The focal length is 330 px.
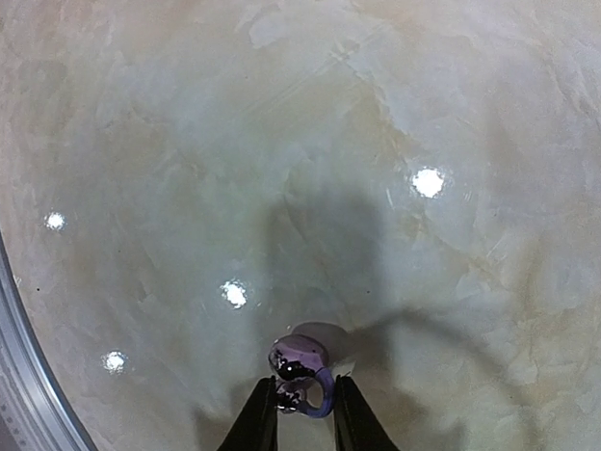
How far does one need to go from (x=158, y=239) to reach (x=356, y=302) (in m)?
0.077

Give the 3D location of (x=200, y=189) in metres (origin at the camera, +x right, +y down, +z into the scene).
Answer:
(-0.036, -0.013, 0.114)

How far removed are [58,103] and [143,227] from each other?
0.096 meters

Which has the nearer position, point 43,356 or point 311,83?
point 311,83

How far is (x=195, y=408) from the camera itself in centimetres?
11.7

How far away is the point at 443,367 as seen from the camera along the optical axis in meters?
0.095

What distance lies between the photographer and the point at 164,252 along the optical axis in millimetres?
118

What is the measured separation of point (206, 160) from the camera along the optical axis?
11.3cm

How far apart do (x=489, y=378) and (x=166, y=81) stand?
0.165 m

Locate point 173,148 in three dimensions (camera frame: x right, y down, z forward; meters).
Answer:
(-0.048, -0.029, 0.116)

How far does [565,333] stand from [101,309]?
0.188m

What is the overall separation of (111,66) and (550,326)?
0.210 metres

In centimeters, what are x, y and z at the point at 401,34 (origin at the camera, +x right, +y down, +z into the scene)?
(3.5, -6.5, 9.6)

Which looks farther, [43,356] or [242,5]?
[43,356]

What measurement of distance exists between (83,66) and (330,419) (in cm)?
19.7

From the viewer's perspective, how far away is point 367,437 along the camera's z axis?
60 millimetres

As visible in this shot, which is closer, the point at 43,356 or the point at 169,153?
the point at 169,153

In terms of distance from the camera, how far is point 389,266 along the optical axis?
9.9cm

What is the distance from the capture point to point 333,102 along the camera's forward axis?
102mm

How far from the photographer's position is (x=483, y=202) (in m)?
0.092

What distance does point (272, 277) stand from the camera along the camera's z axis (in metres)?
0.108
